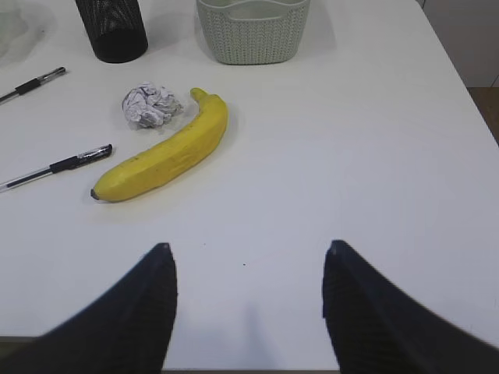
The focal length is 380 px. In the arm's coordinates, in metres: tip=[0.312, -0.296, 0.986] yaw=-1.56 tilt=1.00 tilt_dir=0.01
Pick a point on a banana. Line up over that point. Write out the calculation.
Banana: at (154, 167)
Spot straight below the gripper: (244, 354)
Gap right in the image: about -0.089 m
Gap up in the image: about 0.173 m
Image right, in the arm's axes = (cos(yaw), sin(yaw)) = (cos(-1.56), sin(-1.56)) = (0.011, -1.000)
Image up, in the arm's axes = (-sin(yaw), cos(yaw)) = (1.000, 0.011)
Move = gap right * image right + gap up * image up = -0.089 * (0.011, -1.000) + 0.173 * (1.000, 0.011) = (0.172, 0.091) m
Goal = tip + move = (0.312, -0.296) + (0.172, 0.091) = (0.484, -0.205) m
Distance to move = sqrt(0.172^2 + 0.091^2) = 0.195 m
Lined up already (within 0.02 m)? 0.195 >= 0.02, so no
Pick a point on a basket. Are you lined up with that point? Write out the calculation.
Basket: at (246, 31)
Spot straight below the gripper: (244, 354)
Gap right in the image: about 0.007 m
Gap up in the image: about 0.376 m
Image right, in the arm's axes = (cos(yaw), sin(yaw)) = (cos(-1.56), sin(-1.56)) = (0.011, -1.000)
Image up, in the arm's axes = (-sin(yaw), cos(yaw)) = (1.000, 0.011)
Move = gap right * image right + gap up * image up = 0.007 * (0.011, -1.000) + 0.376 * (1.000, 0.011) = (0.376, -0.003) m
Goal = tip + move = (0.312, -0.296) + (0.376, -0.003) = (0.688, -0.299) m
Distance to move = sqrt(0.376^2 + (-0.003)^2) = 0.376 m
Lined up (within 0.02 m)? 0.376 >= 0.02, so no
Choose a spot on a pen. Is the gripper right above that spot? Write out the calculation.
Pen: at (83, 159)
Spot straight below the gripper: (244, 354)
Gap right in the image: about -0.177 m
Gap up in the image: about 0.205 m
Image right, in the arm's axes = (cos(yaw), sin(yaw)) = (cos(-1.56), sin(-1.56)) = (0.011, -1.000)
Image up, in the arm's axes = (-sin(yaw), cos(yaw)) = (1.000, 0.011)
Move = gap right * image right + gap up * image up = -0.177 * (0.011, -1.000) + 0.205 * (1.000, 0.011) = (0.203, 0.179) m
Goal = tip + move = (0.312, -0.296) + (0.203, 0.179) = (0.515, -0.117) m
Distance to move = sqrt(0.203^2 + 0.179^2) = 0.271 m
Lined up (within 0.02 m)? 0.271 >= 0.02, so no
